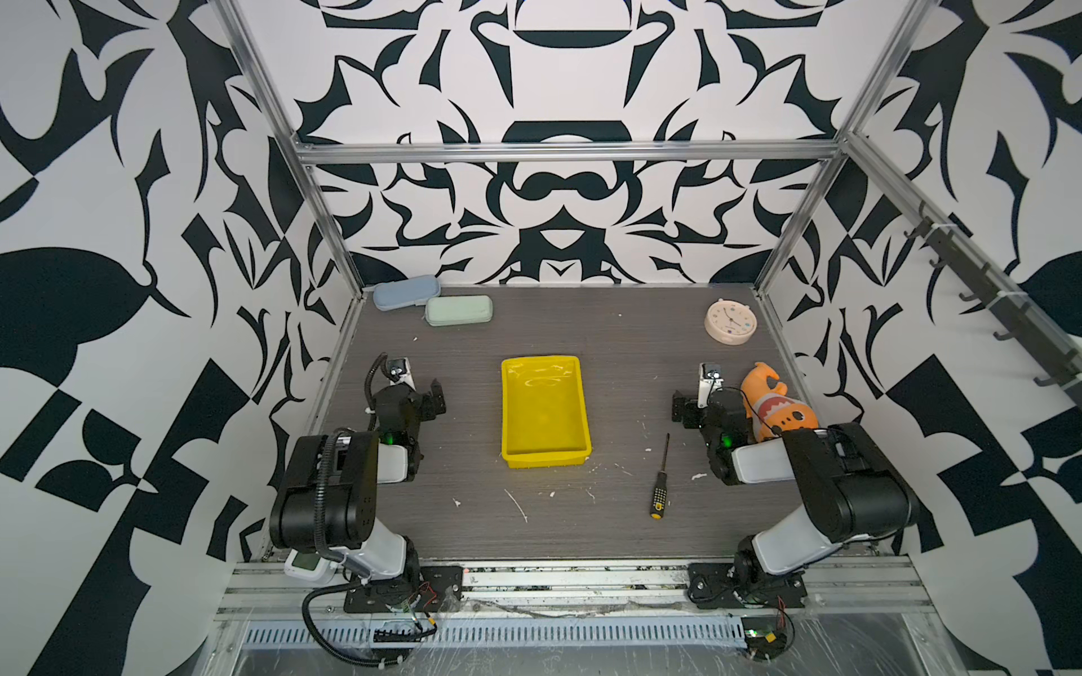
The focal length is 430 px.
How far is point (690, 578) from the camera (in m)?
0.76
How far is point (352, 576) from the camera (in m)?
0.76
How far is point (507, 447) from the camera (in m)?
0.86
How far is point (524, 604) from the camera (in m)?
0.74
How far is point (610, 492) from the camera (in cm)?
87.3
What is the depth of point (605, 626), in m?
0.72
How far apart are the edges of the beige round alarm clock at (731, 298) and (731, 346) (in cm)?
14.0
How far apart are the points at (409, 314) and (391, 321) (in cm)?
6.2
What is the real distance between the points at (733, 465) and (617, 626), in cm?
33.5
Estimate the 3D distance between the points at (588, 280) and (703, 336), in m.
0.36
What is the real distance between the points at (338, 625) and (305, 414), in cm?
48.3
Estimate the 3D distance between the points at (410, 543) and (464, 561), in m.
0.15
